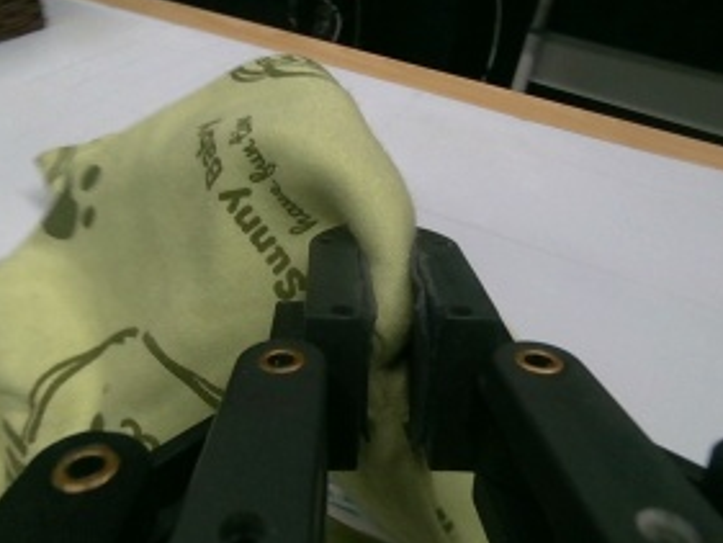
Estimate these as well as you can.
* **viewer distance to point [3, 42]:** 0.43 m
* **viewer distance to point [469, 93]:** 0.47 m
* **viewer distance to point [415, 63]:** 1.75 m
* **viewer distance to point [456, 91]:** 0.47 m
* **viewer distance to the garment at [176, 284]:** 0.13 m
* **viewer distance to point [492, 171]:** 0.35 m
